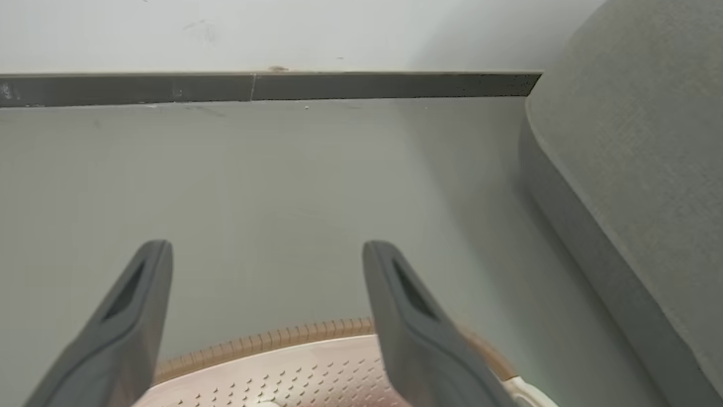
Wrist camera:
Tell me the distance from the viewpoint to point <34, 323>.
~40.2 centimetres
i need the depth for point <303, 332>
~30.2 centimetres
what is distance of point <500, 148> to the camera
~78.0 centimetres
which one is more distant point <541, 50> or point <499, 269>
point <541, 50>
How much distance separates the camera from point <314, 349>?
~31.6 centimetres
